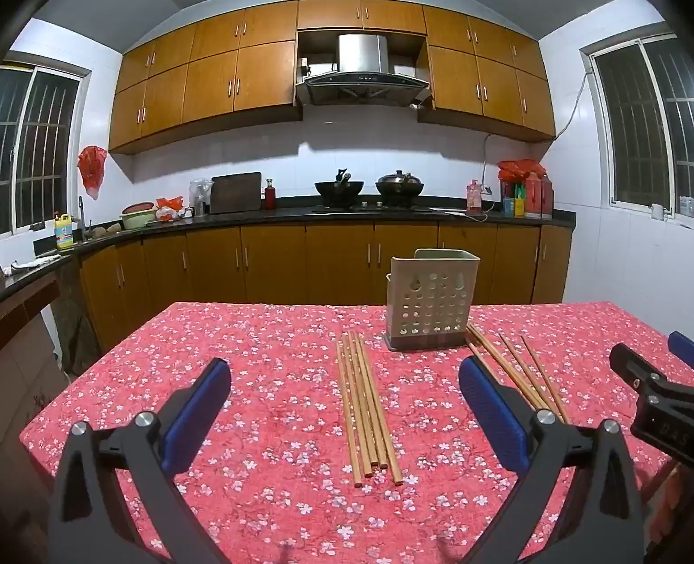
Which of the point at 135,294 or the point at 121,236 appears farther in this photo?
the point at 135,294

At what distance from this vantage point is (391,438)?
0.24 metres

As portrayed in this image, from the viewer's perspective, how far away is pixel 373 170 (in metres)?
1.93

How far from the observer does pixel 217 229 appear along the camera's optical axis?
4.790 ft

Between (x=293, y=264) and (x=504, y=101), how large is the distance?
1898 mm

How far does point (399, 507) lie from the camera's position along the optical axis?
0.535 ft

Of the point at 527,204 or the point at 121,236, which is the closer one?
the point at 121,236

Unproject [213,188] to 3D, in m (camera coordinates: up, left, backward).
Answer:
(0.717, 1.022, -1.855)

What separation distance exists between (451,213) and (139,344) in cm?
159.8

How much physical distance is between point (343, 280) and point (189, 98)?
1683 mm

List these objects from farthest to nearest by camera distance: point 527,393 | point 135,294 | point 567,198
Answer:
point 567,198 > point 135,294 > point 527,393

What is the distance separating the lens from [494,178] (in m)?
1.96

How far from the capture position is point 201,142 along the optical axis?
5.908 ft

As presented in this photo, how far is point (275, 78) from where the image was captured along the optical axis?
54.14 inches

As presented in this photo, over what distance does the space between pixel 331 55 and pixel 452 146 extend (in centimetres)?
122.3

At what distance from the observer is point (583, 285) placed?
144.0cm

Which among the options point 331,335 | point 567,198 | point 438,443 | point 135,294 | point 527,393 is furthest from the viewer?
point 567,198

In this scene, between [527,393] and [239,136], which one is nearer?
[527,393]

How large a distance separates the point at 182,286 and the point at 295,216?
2.878ft

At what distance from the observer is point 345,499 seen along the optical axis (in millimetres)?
173

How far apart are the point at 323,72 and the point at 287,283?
1.64m

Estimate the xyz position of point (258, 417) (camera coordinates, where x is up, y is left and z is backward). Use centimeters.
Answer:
(-14.9, 9.8, -26.5)

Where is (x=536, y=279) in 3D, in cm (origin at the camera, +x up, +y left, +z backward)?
(1.9, -134.4, -161.9)
